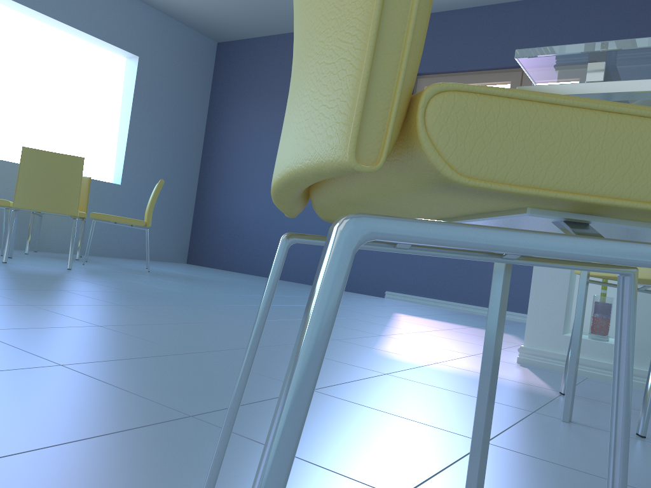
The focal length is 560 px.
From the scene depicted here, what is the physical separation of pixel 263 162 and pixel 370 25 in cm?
565

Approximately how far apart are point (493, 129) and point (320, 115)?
3.0 inches

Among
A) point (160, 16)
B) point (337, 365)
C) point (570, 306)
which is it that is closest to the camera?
point (337, 365)

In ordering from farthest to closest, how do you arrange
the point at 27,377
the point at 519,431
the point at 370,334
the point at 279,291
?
the point at 279,291 > the point at 370,334 > the point at 519,431 > the point at 27,377

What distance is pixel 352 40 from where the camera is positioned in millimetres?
228

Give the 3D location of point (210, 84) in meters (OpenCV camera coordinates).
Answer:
(-1.29, -1.78, 6.29)

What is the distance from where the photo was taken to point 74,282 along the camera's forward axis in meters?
2.78

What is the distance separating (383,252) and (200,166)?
252 cm

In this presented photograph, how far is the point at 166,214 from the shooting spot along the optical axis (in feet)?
19.6

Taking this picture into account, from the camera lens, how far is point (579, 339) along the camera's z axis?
4.12ft

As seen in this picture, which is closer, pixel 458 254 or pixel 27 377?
pixel 458 254

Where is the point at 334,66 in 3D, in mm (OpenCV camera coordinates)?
(4, -77, 244)

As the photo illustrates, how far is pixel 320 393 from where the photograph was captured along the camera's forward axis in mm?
1216

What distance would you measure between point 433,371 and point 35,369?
1.06m

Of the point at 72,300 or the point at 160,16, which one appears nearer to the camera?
the point at 72,300

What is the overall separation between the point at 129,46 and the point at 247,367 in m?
5.56

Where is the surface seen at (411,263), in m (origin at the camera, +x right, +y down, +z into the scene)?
(0.73, 0.16, 4.76)

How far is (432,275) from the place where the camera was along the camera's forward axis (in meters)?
4.65

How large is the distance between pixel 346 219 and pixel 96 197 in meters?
5.52

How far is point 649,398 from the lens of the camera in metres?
1.20

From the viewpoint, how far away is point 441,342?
236cm

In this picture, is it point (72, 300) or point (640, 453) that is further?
point (72, 300)

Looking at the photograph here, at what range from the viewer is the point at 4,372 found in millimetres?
1055
